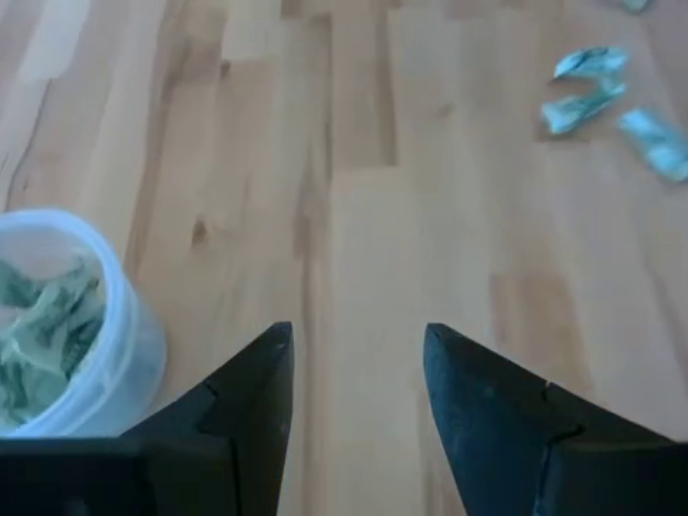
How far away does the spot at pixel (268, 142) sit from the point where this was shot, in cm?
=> 32 cm.
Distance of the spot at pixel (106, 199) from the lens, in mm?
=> 308 mm.
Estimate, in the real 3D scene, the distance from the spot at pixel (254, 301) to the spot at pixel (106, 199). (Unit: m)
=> 0.13 m.
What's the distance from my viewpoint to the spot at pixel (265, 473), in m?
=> 0.08 m.
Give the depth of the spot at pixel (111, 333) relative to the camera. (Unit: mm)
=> 176 mm.
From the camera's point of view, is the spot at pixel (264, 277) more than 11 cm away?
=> Yep.
